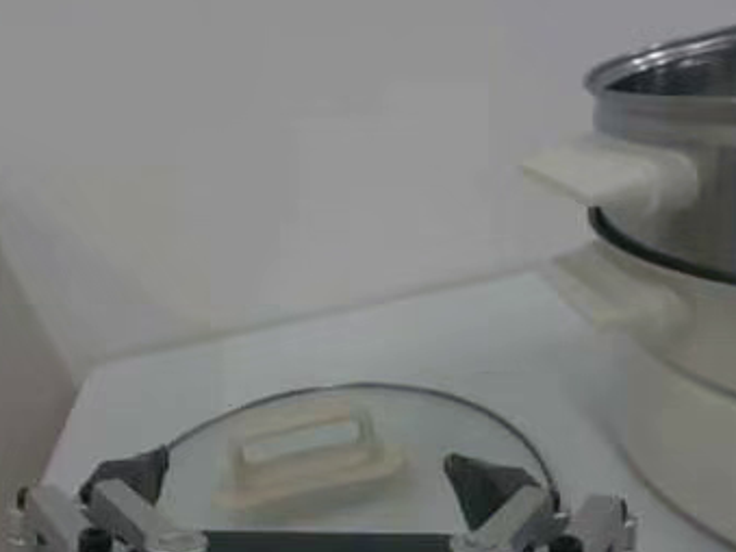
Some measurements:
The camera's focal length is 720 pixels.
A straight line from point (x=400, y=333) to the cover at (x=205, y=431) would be 196 mm long.
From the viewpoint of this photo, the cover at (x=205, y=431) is 526 mm away.
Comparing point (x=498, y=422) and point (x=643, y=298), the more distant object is point (x=498, y=422).
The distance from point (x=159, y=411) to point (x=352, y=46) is 352 mm.
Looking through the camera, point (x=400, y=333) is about 634 mm away.
